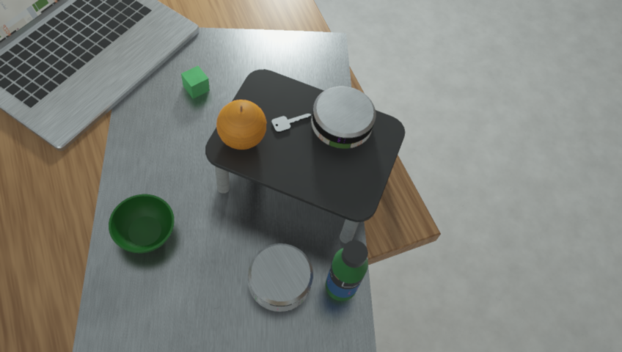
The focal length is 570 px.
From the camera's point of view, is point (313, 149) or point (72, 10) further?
point (72, 10)

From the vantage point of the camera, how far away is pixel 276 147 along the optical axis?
76.2 cm

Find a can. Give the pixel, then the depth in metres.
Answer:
(343,117), 0.753 metres

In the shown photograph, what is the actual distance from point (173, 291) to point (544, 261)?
1.10 metres

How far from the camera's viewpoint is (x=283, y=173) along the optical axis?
2.438 ft

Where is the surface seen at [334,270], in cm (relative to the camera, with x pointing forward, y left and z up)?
(69.9, -2.9, -11.7)

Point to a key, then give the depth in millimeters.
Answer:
[286,122], 779 millimeters

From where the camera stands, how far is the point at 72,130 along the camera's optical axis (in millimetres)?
842

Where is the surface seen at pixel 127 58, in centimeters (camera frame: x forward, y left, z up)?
(91.9, 29.5, 19.0)

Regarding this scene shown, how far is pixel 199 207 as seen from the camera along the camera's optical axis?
81.3cm

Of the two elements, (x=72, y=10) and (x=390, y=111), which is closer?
(x=72, y=10)

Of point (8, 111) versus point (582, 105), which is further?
point (582, 105)

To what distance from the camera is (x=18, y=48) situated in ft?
2.98

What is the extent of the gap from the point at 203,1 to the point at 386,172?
0.49 metres

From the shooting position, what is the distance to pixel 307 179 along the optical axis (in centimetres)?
74.2

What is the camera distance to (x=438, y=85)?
69.74 inches

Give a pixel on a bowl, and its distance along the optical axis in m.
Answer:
(141, 223), 0.789 m

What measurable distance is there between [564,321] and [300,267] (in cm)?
97.3

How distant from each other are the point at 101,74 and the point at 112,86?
0.03 metres

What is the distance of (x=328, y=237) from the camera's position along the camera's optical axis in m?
0.81

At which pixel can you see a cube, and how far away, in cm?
[195, 81], 88.5 cm
